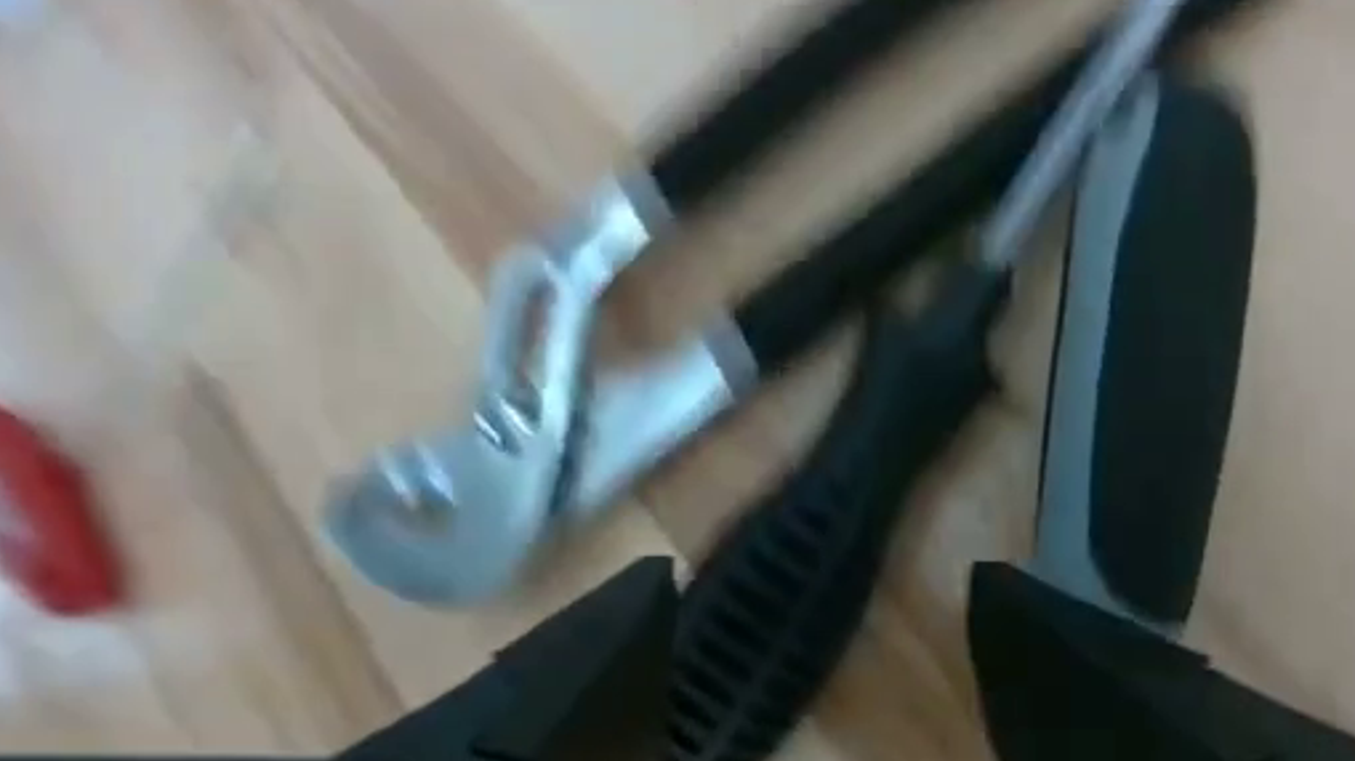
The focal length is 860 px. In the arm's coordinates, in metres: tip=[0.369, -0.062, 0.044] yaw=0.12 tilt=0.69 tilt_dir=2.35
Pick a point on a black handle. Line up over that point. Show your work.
Black handle: pixel (778, 592)
Where the gripper would land: (912, 600)
Offset right in the picture ≈ -0.015 m
Offset up in the picture ≈ 0.001 m
Picture right, in the arm's axes = (cos(yaw), sin(yaw)) = (cos(0.12), sin(0.12)) = (0.993, 0.120)
Picture up, in the arm's axes = (-sin(yaw), cos(yaw)) = (-0.120, 0.993)
Move = offset right * picture right + offset up * picture up = -0.015 * (0.993, 0.120) + 0.001 * (-0.120, 0.993) = (-0.015, -0.001) m
Target = tip + move = (0.369, -0.062) + (-0.015, -0.001) = (0.354, -0.063) m
Length of the move = sqrt((-0.015)^2 + (-0.001)^2) = 0.015 m
Lined up already (within 0.02 m)? 0.015 < 0.02, so yes
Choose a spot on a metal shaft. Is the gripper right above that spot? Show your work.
Metal shaft: pixel (1122, 59)
Where the gripper would land: (912, 600)
Offset right in the picture ≈ 0.040 m
Offset up in the picture ≈ 0.079 m
Picture right, in the arm's axes = (cos(yaw), sin(yaw)) = (cos(0.12), sin(0.12)) = (0.993, 0.120)
Picture up, in the arm's axes = (-sin(yaw), cos(yaw)) = (-0.120, 0.993)
Move = offset right * picture right + offset up * picture up = 0.040 * (0.993, 0.120) + 0.079 * (-0.120, 0.993) = (0.030, 0.083) m
Target = tip + move = (0.369, -0.062) + (0.030, 0.083) = (0.399, 0.021) m
Length of the move = sqrt(0.030^2 + 0.083^2) = 0.088 m
Lined up (within 0.02 m)? 0.088 >= 0.02, so no
